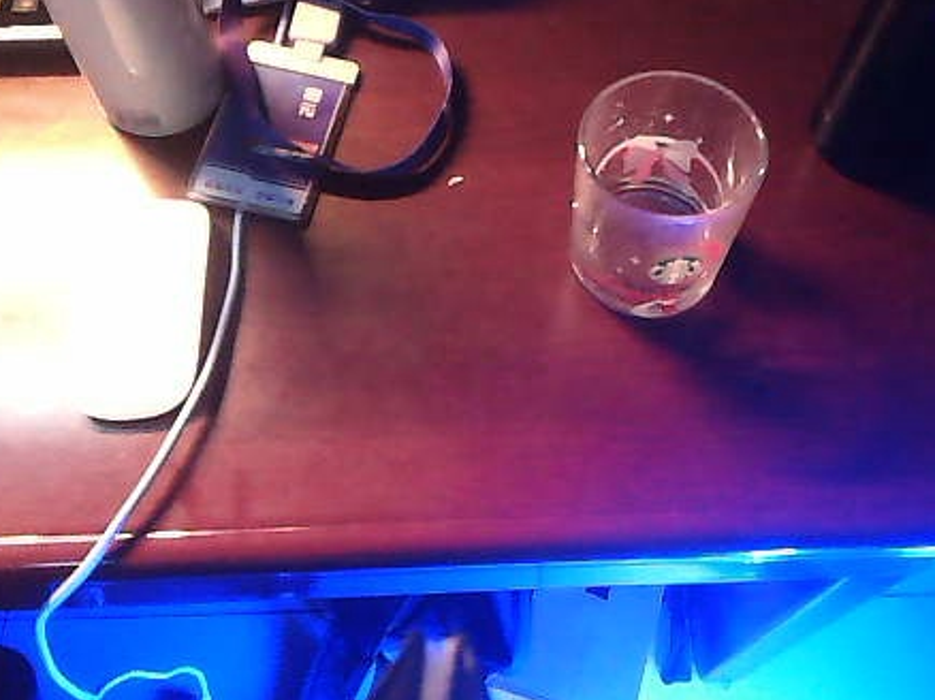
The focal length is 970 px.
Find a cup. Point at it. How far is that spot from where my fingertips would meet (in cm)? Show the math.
Where the fingertips would meet: at (437, 651), depth: about 9.5 cm
Cup: at (673, 152), depth: about 44.2 cm
Ahead = object depth - fingertip depth = 44.2 - 9.5 = 34.7 cm
Right of the fingertips: about 7.4 cm
Down from the fingertips: about -8.8 cm
Distance = sqrt(ahead^2 + right^2 + down^2) = sqrt(34.7^2 + 7.4^2 + (-8.8)^2) = 36.6 cm
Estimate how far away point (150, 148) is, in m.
0.50
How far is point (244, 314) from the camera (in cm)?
45.7
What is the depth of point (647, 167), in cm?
44.9
